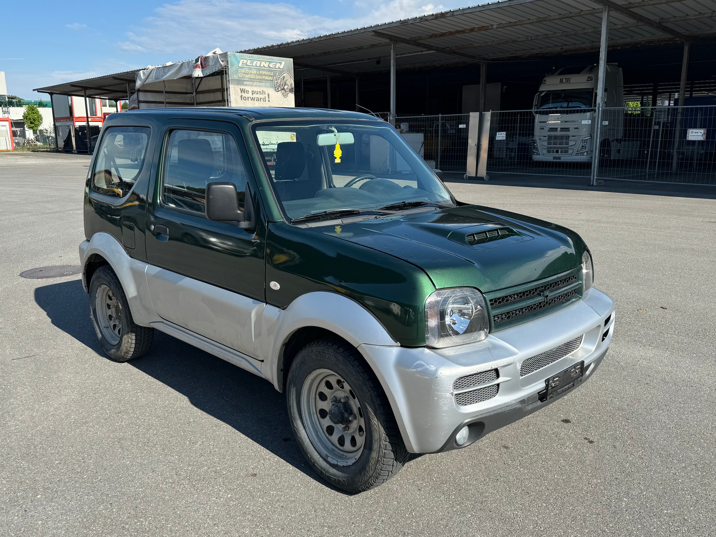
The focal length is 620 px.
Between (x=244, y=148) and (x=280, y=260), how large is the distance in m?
0.77

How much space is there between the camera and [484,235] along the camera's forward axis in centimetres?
333

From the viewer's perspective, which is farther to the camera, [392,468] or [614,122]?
[614,122]

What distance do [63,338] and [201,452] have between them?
2.64 metres

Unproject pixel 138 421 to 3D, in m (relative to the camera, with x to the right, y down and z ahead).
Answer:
(-1.38, 0.96, 3.88)

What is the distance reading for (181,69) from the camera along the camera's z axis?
1606 cm

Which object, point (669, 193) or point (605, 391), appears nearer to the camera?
point (605, 391)

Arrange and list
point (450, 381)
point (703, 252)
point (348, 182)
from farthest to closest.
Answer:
1. point (703, 252)
2. point (348, 182)
3. point (450, 381)

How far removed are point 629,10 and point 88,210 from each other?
1897 cm

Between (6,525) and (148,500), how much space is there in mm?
627

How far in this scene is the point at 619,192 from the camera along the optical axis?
16.7m

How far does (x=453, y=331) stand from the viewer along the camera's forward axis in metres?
2.80

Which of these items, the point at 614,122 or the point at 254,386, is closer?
the point at 254,386

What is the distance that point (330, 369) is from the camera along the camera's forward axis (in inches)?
119

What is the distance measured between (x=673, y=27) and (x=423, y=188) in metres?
21.9

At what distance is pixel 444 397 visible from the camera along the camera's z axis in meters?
2.66

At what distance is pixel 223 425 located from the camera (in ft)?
12.6

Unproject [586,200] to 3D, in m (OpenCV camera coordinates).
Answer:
(5.48, -1.64, 14.92)

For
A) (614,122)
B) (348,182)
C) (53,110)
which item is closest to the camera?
(348,182)

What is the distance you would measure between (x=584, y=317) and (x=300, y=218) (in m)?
1.62

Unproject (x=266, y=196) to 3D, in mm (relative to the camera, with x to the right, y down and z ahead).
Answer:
(-507, -398, 3448)

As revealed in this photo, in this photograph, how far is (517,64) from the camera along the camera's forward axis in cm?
3250

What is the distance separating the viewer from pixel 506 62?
30.4 metres
